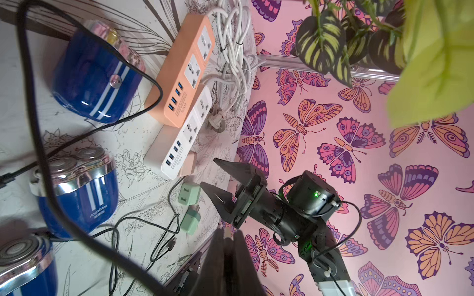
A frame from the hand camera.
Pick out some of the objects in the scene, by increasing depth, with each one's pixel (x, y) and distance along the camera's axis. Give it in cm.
1. orange power strip: [180, 74]; 21.8 cm
2. white power strip: [168, 153]; 23.1 cm
3. green charger plug: [189, 195]; 33.9 cm
4. green charger plug: [190, 222]; 37.8 cm
5. white power cord: [238, 68]; 41.8 cm

